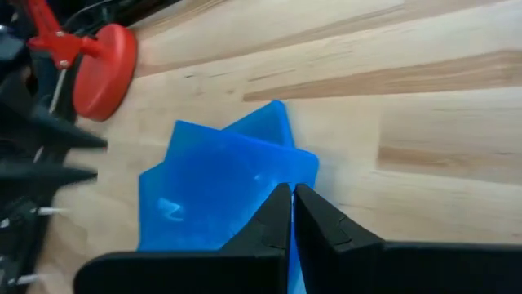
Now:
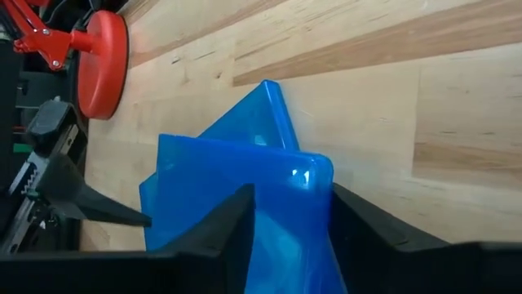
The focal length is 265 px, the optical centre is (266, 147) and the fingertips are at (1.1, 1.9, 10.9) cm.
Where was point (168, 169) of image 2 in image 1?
[179, 155]
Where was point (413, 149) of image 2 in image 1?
[378, 151]
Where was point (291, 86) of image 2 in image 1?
[293, 105]
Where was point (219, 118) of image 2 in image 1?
[234, 122]
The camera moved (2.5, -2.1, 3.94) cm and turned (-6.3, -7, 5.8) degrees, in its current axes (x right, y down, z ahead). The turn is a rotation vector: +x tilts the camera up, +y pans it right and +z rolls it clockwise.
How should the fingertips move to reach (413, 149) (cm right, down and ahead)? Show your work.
Match in image 1: (378, 151)
Lens distortion: small
Corrected for the turn = (378, 151) rotated by (6.3, 7, -5.8) degrees = (418, 107)
Parallax in y = 107 - 149 = -42 px
Pixels from centre = 107 - 147 = -40 px
Depth = (focal length * move down - pixels from centre * move ahead) / parallax = (265 * (-2.1) - (-40) * 3.94) / (-42) = (-556.5 - (-157.6)) / (-42) = -398.9 / (-42) = 9.5 cm
Right of the camera = (x - centre x) * depth / focal length = (413 - 266) * 9.5 / 265 = 5.3 cm
Down from the camera = (y - centre y) * depth / focal length = (149 - 147) * 9.5 / 265 = 0.1 cm
From the fingertips = (right, down, depth) - fingertips = (5.3, 0.1, 9.5) - (1.1, 1.9, 10.9) = (4.2, -1.8, -1.4) cm
Between the fingers? no
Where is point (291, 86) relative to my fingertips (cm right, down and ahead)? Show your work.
Match in image 1: (293, 105)
Lens distortion: small
Corrected for the turn = (293, 105) rotated by (6.3, 7, -5.8) degrees = (321, 69)
Parallax in x = 321 - 291 = 30 px
Pixels from centre = 321 - 266 = 55 px
Depth = (focal length * move right - pixels from centre * move ahead) / parallax = (265 * 2.5 - 55 * 3.94) / 30 = (662.5 - 216.7) / 30 = 445.8 / 30 = 14.9 cm
Right of the camera = (x - centre x) * depth / focal length = (291 - 266) * 14.9 / 265 = 1.4 cm
Down from the camera = (y - centre y) * depth / focal length = (86 - 147) * 14.9 / 265 = -3.4 cm
From the fingertips = (right, down, depth) - fingertips = (1.4, -3.4, 14.9) - (1.1, 1.9, 10.9) = (0.3, -5.3, 4.0) cm
Between the fingers? no
